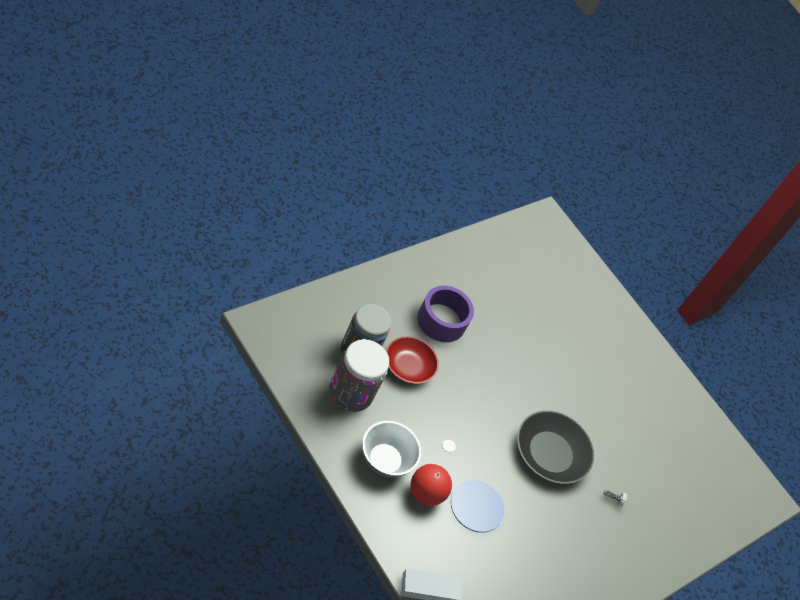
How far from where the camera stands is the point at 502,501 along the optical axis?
196.8cm

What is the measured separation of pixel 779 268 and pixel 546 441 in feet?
6.449

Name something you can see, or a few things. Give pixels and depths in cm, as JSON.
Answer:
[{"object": "plate", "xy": [555, 447], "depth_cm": 206.4}]

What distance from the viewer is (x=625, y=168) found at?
3815 mm

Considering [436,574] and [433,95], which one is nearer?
[436,574]

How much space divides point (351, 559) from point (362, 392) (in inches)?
36.27

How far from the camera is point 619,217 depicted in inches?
144.54

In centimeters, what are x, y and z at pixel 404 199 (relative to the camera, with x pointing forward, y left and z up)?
(345.3, -1.3, 29.7)

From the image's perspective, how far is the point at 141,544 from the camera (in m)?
2.611

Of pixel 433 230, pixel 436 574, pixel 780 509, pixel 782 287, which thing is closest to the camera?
pixel 436 574

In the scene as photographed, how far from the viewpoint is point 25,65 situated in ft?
10.941

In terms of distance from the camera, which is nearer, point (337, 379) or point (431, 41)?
point (337, 379)

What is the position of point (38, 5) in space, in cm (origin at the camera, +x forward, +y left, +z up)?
(348.7, 107.9, 87.9)

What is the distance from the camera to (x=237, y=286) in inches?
121.93

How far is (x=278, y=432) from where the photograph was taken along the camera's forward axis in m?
2.876

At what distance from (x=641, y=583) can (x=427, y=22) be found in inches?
97.34

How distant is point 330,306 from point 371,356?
21.4 centimetres

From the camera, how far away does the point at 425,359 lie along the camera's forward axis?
82.34 inches
